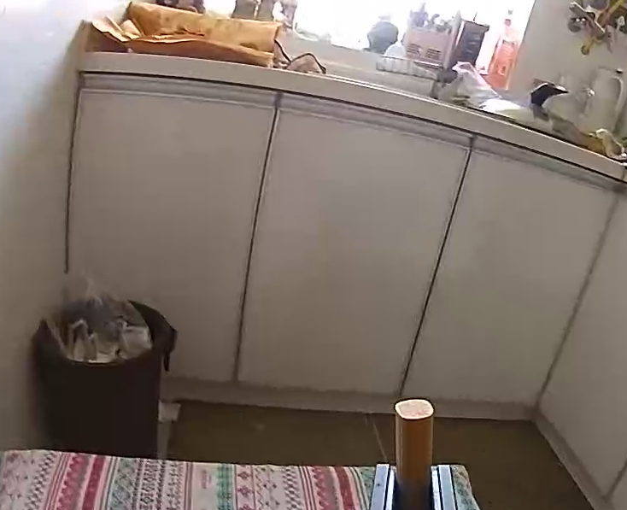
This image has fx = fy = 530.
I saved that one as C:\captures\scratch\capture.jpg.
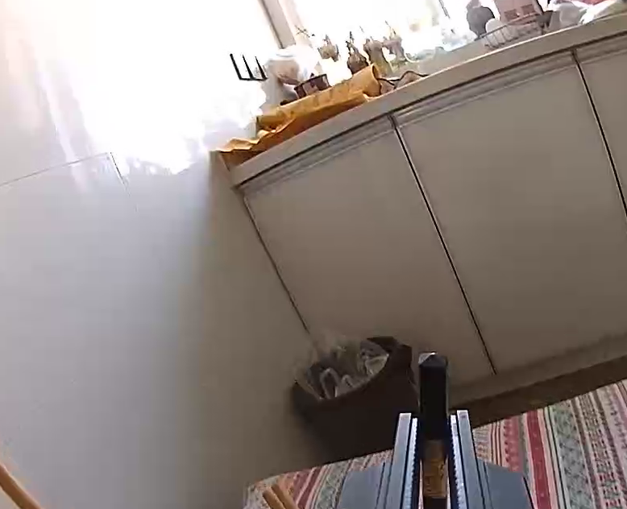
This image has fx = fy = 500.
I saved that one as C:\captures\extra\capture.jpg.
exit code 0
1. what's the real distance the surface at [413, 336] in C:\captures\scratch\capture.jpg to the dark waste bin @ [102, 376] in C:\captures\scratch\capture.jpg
roughly 0.69 meters
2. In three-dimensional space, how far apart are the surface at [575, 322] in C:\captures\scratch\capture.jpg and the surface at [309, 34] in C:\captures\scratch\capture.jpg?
roughly 1.12 meters
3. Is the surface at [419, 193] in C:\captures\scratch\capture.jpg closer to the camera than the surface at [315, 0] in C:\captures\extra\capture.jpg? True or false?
true
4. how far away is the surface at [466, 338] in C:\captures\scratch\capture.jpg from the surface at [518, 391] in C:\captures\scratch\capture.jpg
roughly 0.25 meters
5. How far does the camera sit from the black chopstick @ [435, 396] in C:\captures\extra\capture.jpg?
roughly 0.11 meters
